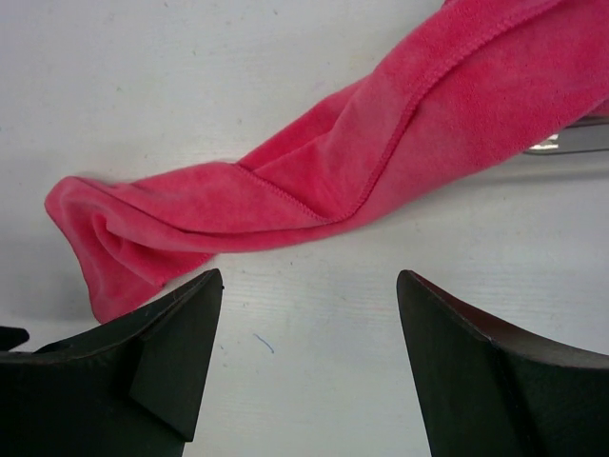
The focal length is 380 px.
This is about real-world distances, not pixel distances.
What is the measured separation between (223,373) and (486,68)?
320 mm

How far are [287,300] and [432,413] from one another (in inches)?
8.92

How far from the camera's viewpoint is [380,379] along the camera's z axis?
1.026ft

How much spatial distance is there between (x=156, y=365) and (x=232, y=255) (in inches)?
9.94

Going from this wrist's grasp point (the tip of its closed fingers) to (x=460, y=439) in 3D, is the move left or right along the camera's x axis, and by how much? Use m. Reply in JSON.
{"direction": "right", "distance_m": 0.037}

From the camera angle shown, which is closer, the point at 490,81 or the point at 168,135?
the point at 490,81

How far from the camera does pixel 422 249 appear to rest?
0.969 ft

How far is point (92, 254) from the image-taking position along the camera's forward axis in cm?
36.7

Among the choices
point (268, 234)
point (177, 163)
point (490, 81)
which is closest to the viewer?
point (490, 81)

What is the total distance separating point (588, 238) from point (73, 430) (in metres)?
0.314

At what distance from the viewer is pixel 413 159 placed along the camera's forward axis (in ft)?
0.732

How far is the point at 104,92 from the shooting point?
1.181 feet

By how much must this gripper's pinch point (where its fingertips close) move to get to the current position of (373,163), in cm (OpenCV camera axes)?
(4.3, -6.6, 10.4)

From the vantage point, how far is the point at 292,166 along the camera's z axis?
0.995 feet

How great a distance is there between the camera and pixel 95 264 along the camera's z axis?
36.8cm

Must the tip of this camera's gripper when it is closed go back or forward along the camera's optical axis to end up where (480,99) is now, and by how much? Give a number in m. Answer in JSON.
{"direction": "forward", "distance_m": 0.036}

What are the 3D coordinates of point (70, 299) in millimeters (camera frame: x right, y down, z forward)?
(-255, 68, 391)

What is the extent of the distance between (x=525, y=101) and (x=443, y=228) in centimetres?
12.5

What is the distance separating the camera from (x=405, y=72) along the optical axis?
0.200m

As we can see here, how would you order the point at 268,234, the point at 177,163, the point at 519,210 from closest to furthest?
the point at 519,210, the point at 268,234, the point at 177,163

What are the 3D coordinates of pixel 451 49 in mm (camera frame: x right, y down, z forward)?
(69, -92, 183)

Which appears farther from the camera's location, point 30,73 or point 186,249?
point 30,73

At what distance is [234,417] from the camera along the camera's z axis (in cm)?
35.2

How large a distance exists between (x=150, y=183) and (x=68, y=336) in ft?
0.650

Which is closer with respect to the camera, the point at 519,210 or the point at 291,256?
the point at 519,210

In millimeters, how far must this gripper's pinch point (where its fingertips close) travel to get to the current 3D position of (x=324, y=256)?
167

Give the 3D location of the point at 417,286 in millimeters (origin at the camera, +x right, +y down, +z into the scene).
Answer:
(35, 17, 124)
